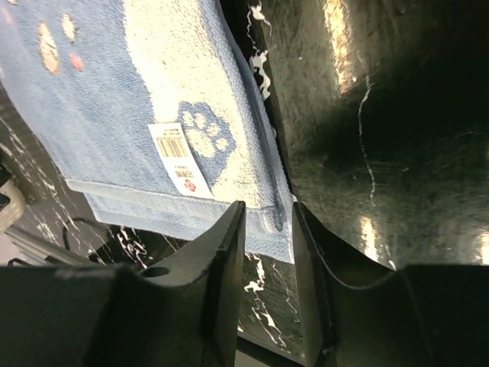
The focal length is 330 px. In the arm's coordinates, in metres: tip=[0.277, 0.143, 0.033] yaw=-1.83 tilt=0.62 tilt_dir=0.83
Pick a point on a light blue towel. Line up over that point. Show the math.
Light blue towel: pixel (114, 47)
Spot straight below the gripper: (295, 181)
Error right in the image ≈ -0.105 m
Error up in the image ≈ 0.055 m
Image right, in the arm's axes = (cos(yaw), sin(yaw)) = (cos(-1.83), sin(-1.83)) = (-0.256, -0.967)
Image up, in the arm's axes = (-sin(yaw), cos(yaw)) = (0.967, -0.256)
Move = error right × image right + error up × image up = -0.105 × (-0.256, -0.967) + 0.055 × (0.967, -0.256) = (0.080, 0.087) m
Goal = tip + move = (0.277, 0.143) + (0.080, 0.087) = (0.357, 0.230) m
Distance to move = √(0.080² + 0.087²) = 0.118 m
Lined up before the move (within 0.02 m)? 0.118 ≥ 0.02, so no
